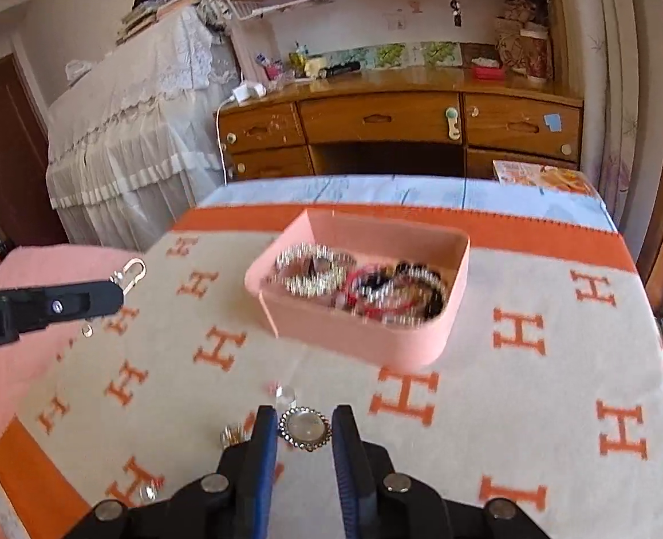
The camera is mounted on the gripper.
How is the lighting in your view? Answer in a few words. Bright, with soft indoor daylight.
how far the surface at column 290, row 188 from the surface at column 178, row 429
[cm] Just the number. 41.7
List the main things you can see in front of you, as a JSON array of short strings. ["black gripper jaws", "round ornament with a beaded rim", "pink container", "bracelets", "cream and orange cloth with H pattern", "wooden desk with drawers", "white lace cover", "curtain"]
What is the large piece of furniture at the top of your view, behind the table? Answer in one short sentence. It is a brown wooden desk with drawers.
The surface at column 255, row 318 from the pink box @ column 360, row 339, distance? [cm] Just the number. 12.3
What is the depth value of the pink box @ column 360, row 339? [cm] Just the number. 25.0
